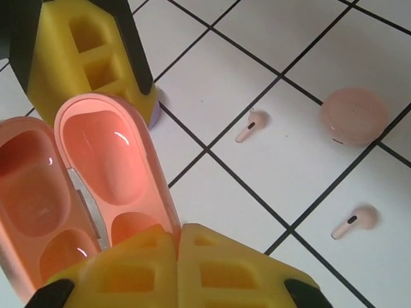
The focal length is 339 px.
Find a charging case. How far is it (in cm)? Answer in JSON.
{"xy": [67, 185], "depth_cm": 9.2}
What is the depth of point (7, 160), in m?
0.083
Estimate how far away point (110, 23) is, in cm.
10.0
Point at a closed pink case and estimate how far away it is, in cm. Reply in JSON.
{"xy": [355, 115], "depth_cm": 26.7}
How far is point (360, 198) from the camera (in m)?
0.261
